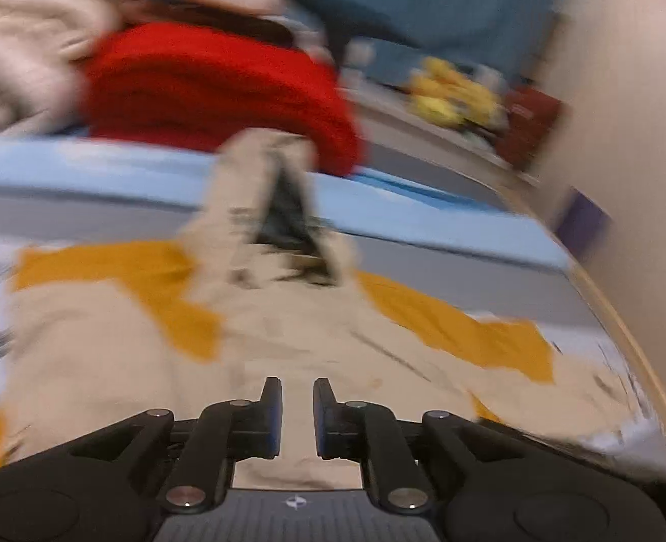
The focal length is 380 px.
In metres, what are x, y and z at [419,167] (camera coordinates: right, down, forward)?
(0.293, -0.345, 1.212)

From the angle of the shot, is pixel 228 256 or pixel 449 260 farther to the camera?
pixel 449 260

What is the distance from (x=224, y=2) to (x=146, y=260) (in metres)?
0.534

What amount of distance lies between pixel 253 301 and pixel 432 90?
4.062 feet

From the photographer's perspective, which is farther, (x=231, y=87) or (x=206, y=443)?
(x=231, y=87)

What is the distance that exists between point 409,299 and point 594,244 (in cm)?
126.4

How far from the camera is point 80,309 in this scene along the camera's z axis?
11.85 inches

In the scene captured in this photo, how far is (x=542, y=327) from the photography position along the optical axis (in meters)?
0.721

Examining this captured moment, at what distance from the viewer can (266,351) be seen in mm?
377

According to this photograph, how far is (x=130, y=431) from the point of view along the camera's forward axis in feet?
0.252

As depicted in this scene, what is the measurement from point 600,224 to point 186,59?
5.056 feet

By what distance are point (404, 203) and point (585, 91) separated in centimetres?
113.5

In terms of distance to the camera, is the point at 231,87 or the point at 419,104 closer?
the point at 231,87

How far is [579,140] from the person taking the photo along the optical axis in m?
1.318

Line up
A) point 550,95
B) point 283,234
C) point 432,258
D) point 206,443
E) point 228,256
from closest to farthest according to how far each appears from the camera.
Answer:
1. point 206,443
2. point 228,256
3. point 283,234
4. point 432,258
5. point 550,95

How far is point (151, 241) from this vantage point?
1.456 feet

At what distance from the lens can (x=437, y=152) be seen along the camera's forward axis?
4.376 feet

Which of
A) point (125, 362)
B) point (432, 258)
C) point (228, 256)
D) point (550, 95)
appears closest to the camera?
point (125, 362)

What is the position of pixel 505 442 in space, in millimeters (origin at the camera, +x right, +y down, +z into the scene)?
(42, 40, 77)

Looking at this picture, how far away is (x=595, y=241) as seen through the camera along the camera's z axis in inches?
51.80

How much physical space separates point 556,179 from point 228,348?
5.016ft

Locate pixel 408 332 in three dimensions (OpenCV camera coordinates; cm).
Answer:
(10.3, 8.1, 50.1)

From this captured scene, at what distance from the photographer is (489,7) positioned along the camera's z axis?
1556 millimetres
